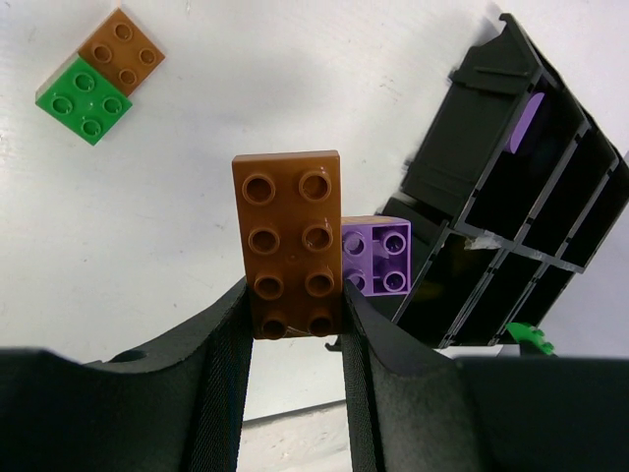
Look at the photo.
the orange brick at (287,192) physical width ... 3 cm
the small purple lego at (376,241) / the orange brick at (287,192) distance ... 5 cm
the orange brick at (287,192) z-depth ... 12 cm
